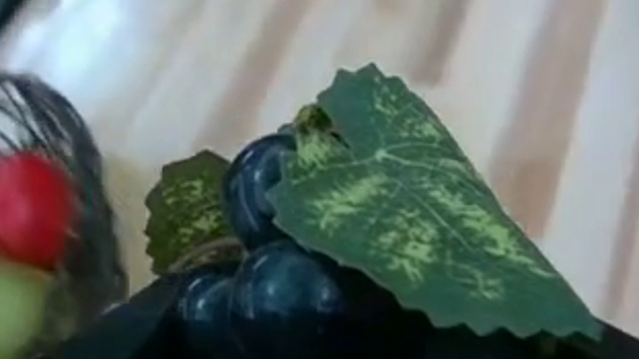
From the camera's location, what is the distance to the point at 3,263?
0.384 metres

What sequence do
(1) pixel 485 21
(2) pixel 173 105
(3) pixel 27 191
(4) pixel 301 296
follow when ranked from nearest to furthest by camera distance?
(4) pixel 301 296
(3) pixel 27 191
(1) pixel 485 21
(2) pixel 173 105

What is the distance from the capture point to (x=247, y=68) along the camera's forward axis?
534 millimetres

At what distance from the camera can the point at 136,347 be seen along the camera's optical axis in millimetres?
76

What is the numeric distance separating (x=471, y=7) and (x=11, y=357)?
38.8cm

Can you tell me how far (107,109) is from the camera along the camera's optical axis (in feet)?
1.829

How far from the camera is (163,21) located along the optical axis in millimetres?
608

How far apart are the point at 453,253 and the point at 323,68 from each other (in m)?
0.434

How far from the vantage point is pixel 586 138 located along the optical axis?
0.405 meters

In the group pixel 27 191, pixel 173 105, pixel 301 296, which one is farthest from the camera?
pixel 173 105

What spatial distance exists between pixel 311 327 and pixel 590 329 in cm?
3.3

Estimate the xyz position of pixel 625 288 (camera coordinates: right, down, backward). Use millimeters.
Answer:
(154, 55, -348)

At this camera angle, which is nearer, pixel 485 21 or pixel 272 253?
pixel 272 253

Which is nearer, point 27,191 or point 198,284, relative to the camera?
point 198,284

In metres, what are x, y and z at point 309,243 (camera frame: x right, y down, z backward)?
(-0.001, 0.008, -0.082)

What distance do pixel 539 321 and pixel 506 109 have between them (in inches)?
14.58

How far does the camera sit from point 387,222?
85 millimetres

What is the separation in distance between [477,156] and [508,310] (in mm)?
352

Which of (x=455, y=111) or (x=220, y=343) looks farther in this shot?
(x=455, y=111)

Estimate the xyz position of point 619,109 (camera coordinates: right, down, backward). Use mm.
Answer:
(178, -41, -410)

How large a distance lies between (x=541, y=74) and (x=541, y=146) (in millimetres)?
58

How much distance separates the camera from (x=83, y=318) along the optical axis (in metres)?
0.340

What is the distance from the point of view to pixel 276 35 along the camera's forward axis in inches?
21.54
